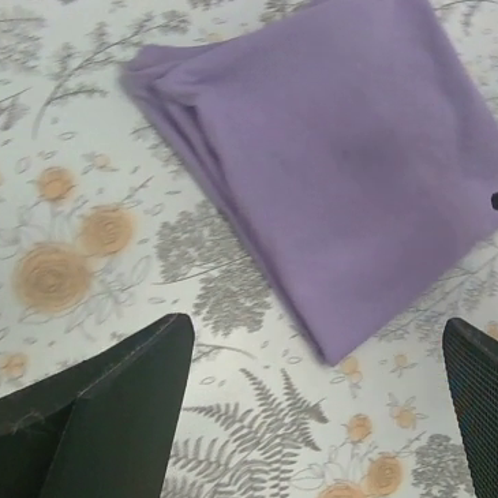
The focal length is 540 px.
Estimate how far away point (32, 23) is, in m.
0.318
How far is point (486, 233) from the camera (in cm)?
43.7
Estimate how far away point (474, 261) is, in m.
0.435
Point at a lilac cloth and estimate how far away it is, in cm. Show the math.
Position in the image: (336, 128)
Opposite edges: (266, 27), (445, 270)
Span in the image = sqrt((445 - 266)^2 + (270 - 27)^2) = 302 px
True span: about 21.7 cm
Depth = focal length * true span / span in the image = 540 * 21.7 / 302 = 38.8 cm
